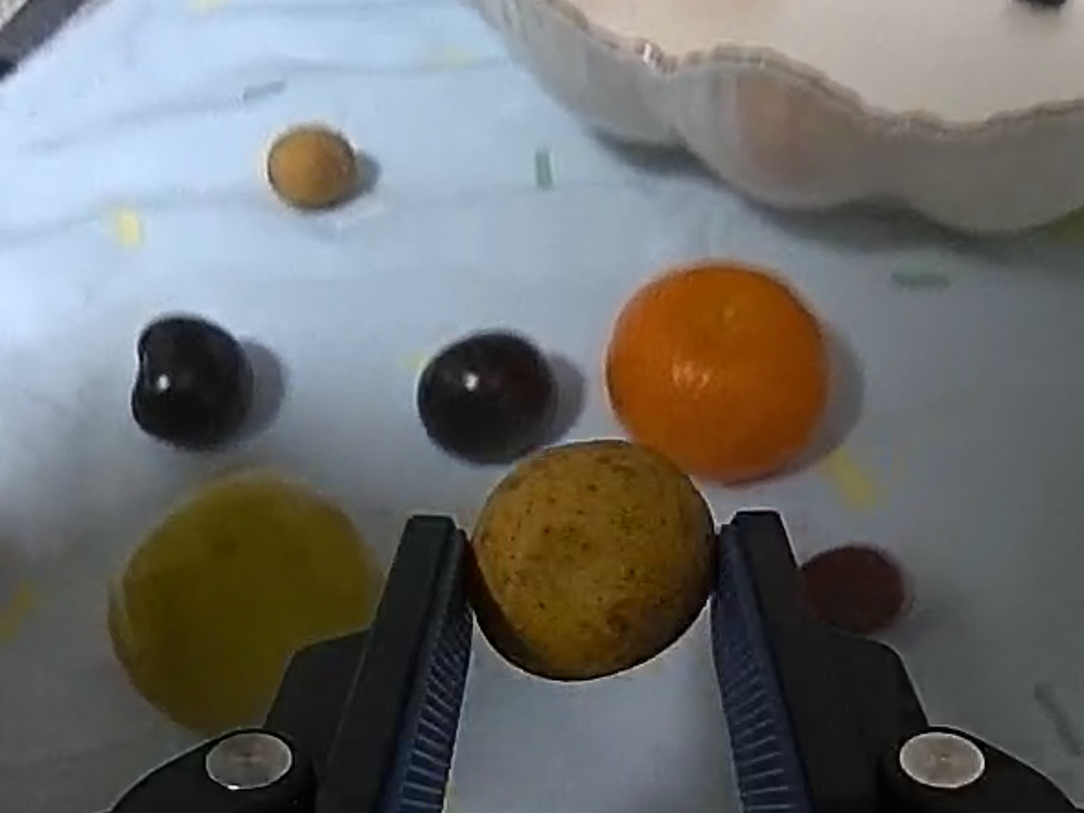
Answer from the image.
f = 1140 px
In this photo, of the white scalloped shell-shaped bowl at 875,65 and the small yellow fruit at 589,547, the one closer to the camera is the small yellow fruit.
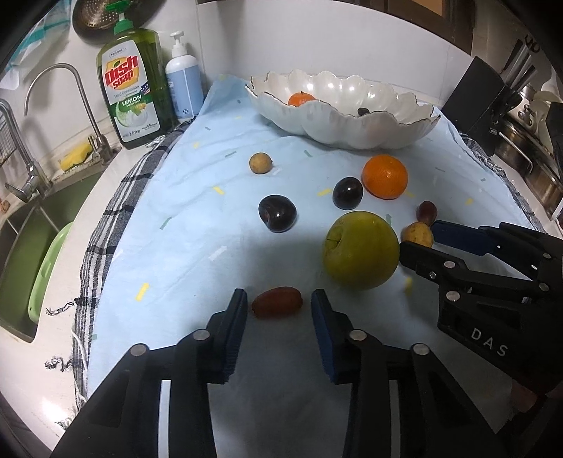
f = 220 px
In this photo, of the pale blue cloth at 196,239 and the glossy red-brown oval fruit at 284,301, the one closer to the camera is the glossy red-brown oval fruit.
